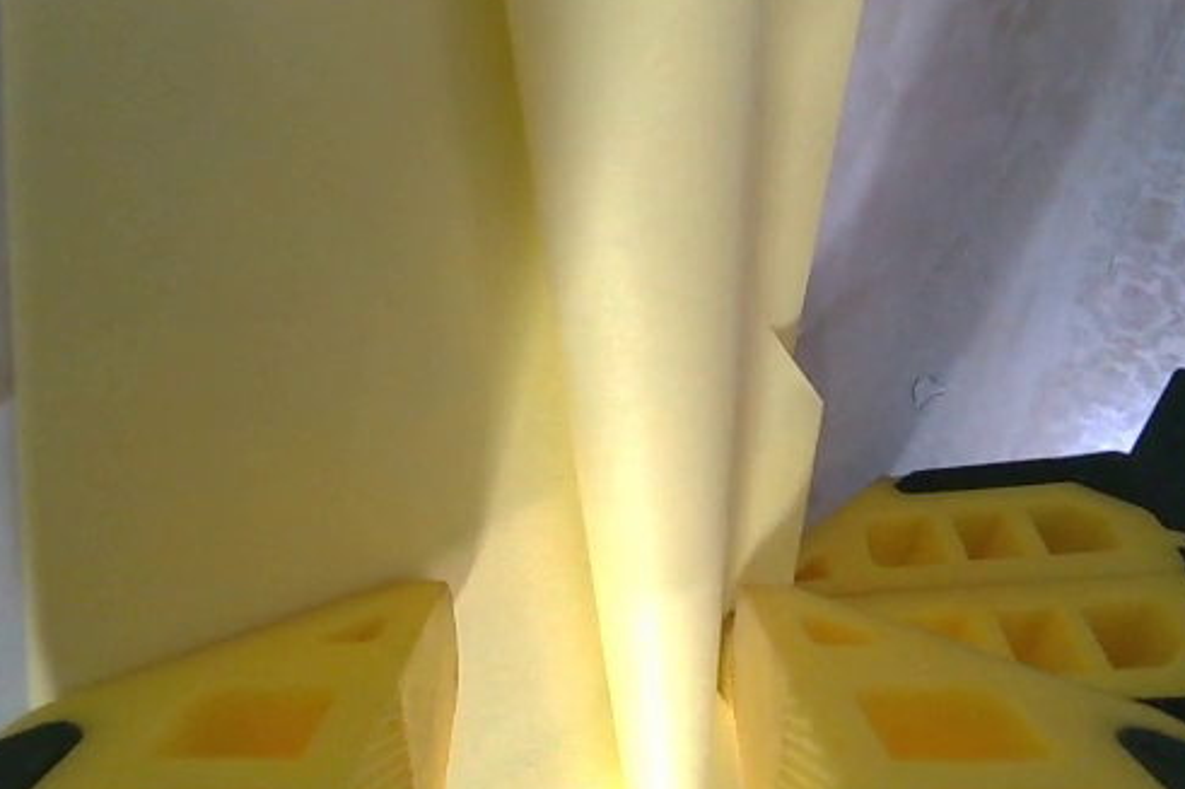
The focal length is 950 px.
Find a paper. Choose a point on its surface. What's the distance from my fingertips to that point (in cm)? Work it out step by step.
Where the fingertips would meet: at (593, 629), depth: about 9.4 cm
Paper: at (298, 384), depth: about 7.6 cm
Forward = object depth - fingertip depth = 7.6 - 9.4 = -1.8 cm
Right of the fingertips: about -2.4 cm
Down from the fingertips: about -2.6 cm
Total distance = sqrt(forward^2 + right^2 + down^2) = sqrt((-1.8)^2 + (-2.4)^2 + (-2.6)^2) = 4.0 cm
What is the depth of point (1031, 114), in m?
0.181
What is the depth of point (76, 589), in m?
0.067
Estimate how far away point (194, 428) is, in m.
0.070
